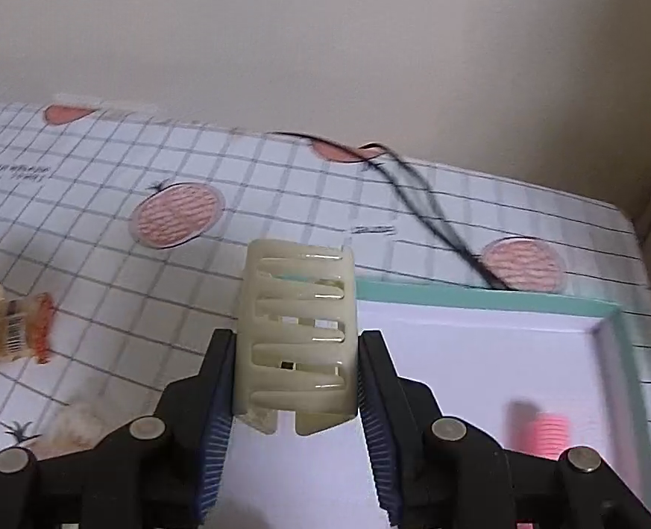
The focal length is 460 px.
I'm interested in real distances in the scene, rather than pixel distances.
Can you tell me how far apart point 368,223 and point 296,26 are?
20.0 cm

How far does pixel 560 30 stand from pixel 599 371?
0.921 feet

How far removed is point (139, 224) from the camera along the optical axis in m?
0.315

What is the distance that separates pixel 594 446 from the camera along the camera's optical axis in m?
0.222

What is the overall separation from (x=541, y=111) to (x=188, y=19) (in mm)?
355

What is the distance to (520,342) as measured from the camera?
265 millimetres

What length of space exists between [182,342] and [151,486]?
0.199 meters

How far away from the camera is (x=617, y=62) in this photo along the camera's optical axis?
1.078 feet

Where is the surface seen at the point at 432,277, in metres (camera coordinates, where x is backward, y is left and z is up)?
(-0.303, -0.072, -0.009)

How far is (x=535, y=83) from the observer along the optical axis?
37.0 cm

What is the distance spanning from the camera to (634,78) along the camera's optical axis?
33.4 centimetres

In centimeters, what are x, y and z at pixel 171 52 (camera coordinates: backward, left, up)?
(-41.8, 15.7, 21.7)

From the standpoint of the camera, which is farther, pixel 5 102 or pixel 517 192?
pixel 5 102

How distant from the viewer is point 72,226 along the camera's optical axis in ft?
1.012

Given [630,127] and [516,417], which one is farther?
[630,127]

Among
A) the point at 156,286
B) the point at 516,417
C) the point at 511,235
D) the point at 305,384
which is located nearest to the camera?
the point at 305,384

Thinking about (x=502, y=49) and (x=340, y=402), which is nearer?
(x=340, y=402)

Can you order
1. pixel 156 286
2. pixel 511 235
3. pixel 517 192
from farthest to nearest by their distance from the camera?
1. pixel 517 192
2. pixel 511 235
3. pixel 156 286

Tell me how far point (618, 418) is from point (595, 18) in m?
0.318

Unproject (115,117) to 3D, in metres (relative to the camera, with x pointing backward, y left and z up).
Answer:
(-0.397, 0.204, 0.141)

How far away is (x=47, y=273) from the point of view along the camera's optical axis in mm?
280

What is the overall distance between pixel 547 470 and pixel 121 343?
244 mm

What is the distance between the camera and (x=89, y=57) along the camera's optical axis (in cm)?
43.3
